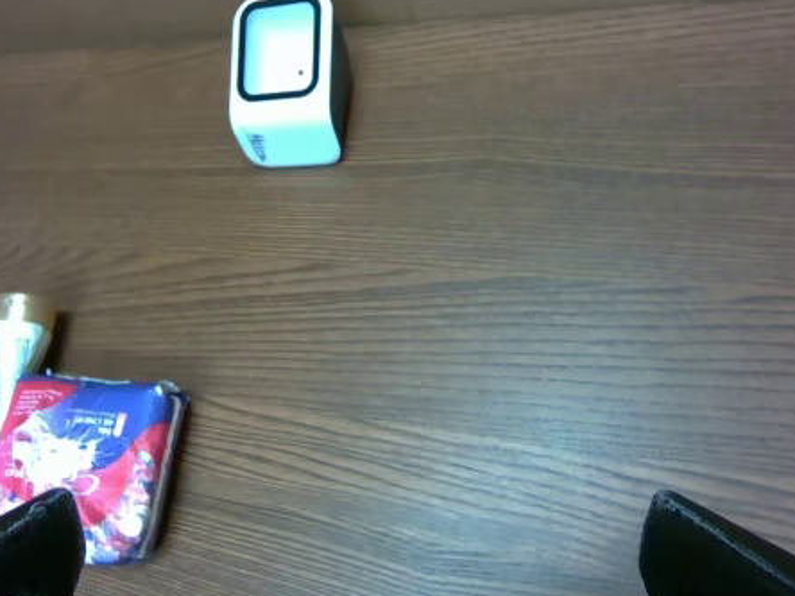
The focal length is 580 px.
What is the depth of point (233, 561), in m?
0.41
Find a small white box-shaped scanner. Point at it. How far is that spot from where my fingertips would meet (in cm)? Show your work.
Where the fingertips would meet: pixel (356, 523), depth ≈ 9.5 cm
Small white box-shaped scanner: pixel (289, 92), depth ≈ 46.6 cm
Forward = object depth - fingertip depth = 46.6 - 9.5 = 37.1 cm
Right of the fingertips ≈ -5.5 cm
Down from the fingertips ≈ -21.0 cm
Straight-line distance = √(forward² + right² + down²) = √(37.1² + (-5.5)² + (-21.0)²) = 43.0 cm
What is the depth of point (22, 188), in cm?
60.9
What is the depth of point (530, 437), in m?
0.38
